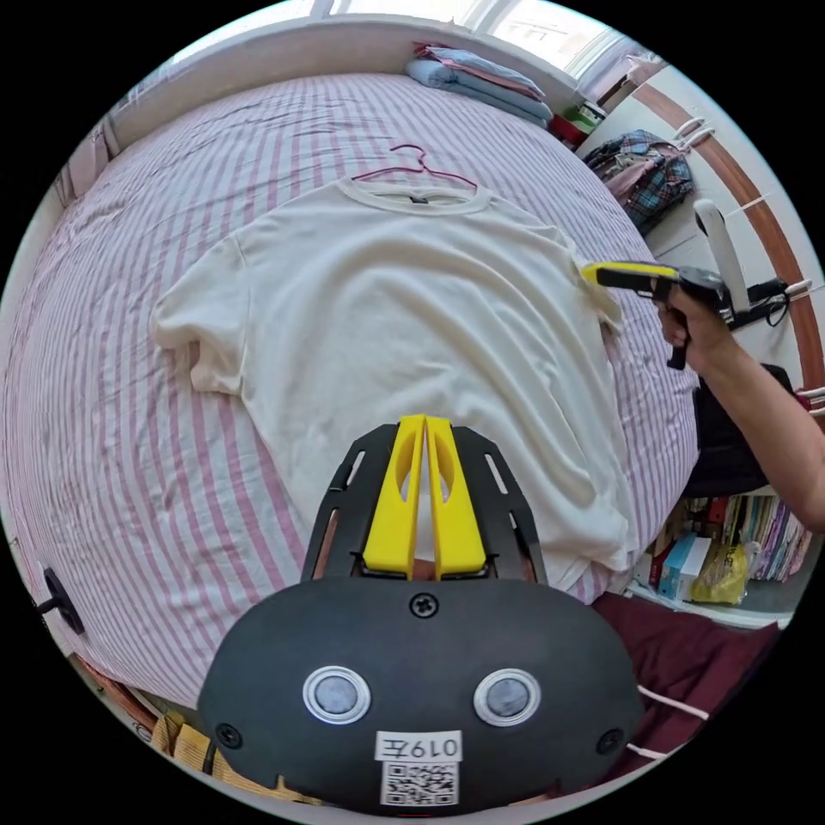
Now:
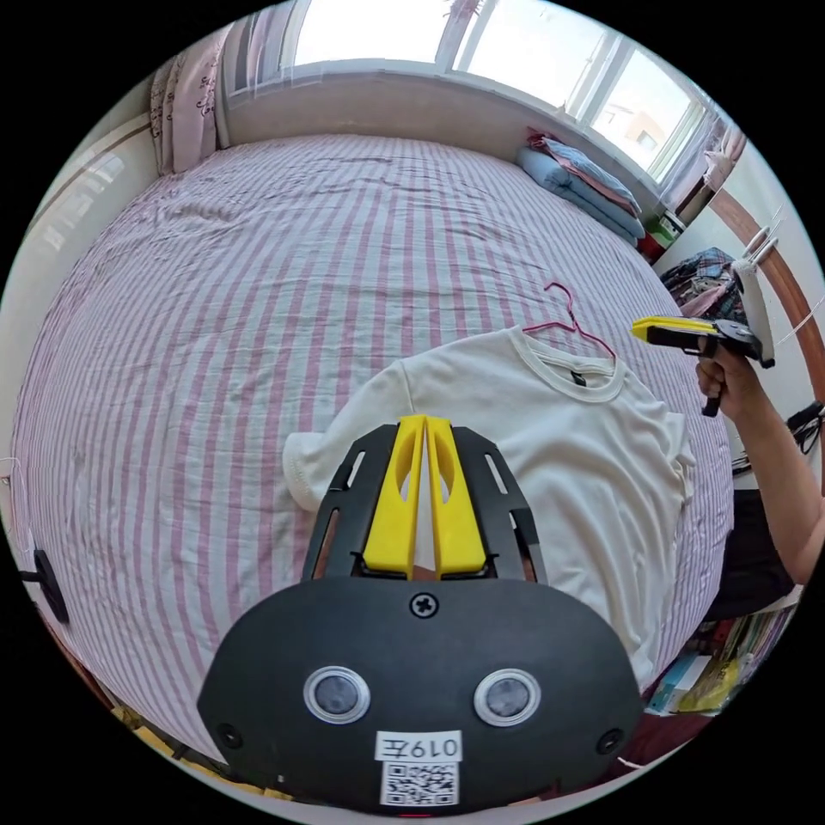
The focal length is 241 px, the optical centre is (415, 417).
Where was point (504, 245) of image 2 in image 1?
[353, 131]
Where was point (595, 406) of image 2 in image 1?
[443, 218]
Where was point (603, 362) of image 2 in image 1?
[459, 190]
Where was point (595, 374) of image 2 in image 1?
[444, 196]
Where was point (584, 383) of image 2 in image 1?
[428, 202]
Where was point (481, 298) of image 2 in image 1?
[317, 170]
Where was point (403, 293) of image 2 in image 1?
[247, 190]
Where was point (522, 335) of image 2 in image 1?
[351, 182]
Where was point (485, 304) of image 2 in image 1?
[319, 173]
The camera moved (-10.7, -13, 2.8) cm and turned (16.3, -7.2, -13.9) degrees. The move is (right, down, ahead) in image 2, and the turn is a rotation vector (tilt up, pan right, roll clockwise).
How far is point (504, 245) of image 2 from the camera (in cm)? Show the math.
Same point in image 1: (353, 131)
Lens distortion: too large to triangulate
Depth by eye ≈ 32.7 cm
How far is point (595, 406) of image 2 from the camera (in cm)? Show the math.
Same point in image 1: (443, 218)
Lens distortion: too large to triangulate
Depth by eye ≈ 24.5 cm
